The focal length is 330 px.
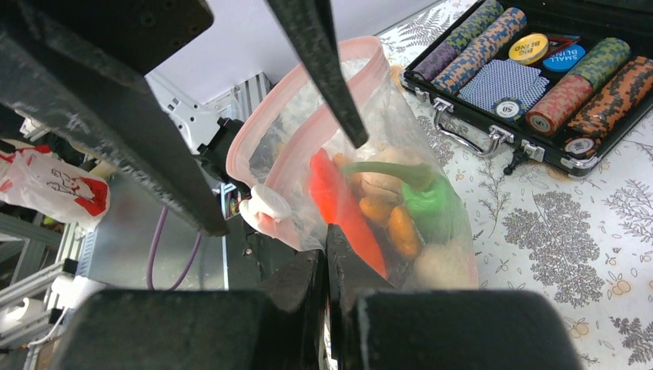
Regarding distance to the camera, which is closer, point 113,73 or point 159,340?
point 159,340

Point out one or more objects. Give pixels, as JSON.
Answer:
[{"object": "zipper", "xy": [363, 48]}]

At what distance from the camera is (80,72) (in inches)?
3.73

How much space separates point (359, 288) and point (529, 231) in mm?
382

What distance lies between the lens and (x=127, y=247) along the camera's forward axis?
0.666 meters

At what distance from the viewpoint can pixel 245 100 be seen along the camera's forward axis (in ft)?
2.457

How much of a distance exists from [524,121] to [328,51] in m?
0.427

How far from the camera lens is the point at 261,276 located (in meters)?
0.501

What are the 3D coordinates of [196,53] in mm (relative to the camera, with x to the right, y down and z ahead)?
(-284, -289, 707)

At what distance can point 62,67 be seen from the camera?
0.292 ft

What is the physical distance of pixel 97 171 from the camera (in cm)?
77.7

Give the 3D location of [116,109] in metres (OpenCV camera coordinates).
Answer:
(-0.065, -0.024, 0.101)

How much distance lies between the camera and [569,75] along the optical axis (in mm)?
409

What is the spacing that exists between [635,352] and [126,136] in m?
0.428

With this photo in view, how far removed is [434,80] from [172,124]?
447 mm

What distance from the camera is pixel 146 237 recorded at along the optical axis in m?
0.660

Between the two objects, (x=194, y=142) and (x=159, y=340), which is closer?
(x=159, y=340)

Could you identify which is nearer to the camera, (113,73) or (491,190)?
(113,73)
